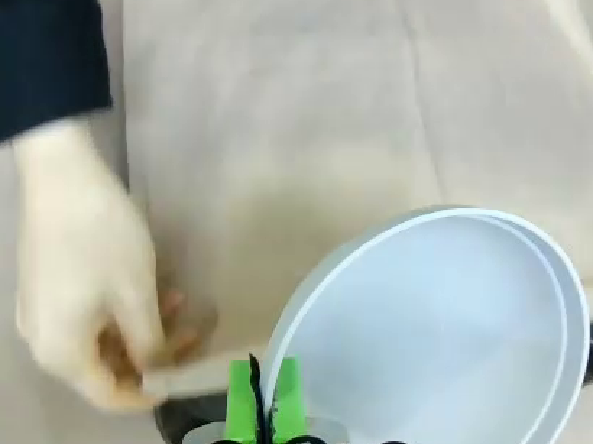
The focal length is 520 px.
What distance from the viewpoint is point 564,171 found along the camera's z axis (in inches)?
16.18

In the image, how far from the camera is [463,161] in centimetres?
39.0

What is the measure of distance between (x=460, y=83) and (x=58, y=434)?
410mm

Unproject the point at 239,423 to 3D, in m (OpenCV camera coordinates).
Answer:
(-0.014, 0.047, 0.117)

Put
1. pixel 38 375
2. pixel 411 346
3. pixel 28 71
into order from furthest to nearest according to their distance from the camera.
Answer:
1. pixel 38 375
2. pixel 28 71
3. pixel 411 346

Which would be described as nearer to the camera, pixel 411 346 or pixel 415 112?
pixel 411 346

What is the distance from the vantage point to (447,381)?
17.7cm

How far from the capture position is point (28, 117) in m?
0.22

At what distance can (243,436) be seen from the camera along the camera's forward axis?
4.42 inches

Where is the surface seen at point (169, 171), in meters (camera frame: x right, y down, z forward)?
(-0.084, -0.034, 0.342)

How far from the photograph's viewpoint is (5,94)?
21.7 centimetres

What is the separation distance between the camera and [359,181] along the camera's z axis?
37.3cm

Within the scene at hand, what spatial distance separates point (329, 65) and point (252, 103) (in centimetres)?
6.2

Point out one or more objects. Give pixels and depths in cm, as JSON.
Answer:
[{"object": "tan mat", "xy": [376, 93], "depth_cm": 37.1}, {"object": "pale bluish white bowl", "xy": [440, 343], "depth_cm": 17.4}]

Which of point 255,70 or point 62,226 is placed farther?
point 255,70

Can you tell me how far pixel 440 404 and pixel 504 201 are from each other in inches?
10.34

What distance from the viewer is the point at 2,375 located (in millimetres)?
337

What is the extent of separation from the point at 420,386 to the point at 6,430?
12.88 inches
